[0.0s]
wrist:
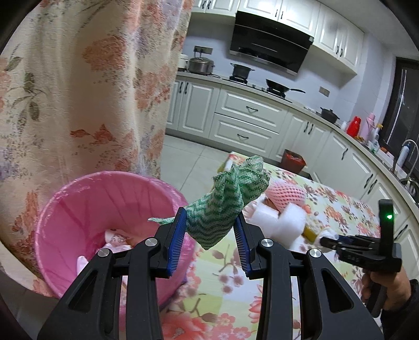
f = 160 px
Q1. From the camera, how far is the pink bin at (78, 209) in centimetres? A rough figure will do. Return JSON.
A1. {"value_cm": 22}

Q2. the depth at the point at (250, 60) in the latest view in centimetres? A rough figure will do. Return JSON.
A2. {"value_cm": 165}

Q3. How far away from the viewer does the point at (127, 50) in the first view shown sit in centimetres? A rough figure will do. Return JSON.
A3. {"value_cm": 20}

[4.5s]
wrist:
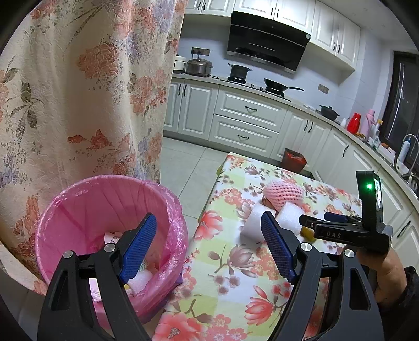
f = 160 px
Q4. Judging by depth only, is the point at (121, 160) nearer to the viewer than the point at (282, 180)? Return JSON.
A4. {"value": true}

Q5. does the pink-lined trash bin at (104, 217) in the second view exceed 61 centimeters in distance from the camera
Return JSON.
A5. {"value": false}

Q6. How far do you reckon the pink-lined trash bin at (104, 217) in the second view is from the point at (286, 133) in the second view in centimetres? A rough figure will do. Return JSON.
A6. {"value_cm": 174}

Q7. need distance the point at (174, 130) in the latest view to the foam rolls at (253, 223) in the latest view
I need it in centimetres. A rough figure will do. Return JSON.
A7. {"value_cm": 175}

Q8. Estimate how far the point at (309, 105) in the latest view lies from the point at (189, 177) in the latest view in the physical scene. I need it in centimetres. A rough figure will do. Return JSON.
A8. {"value_cm": 184}

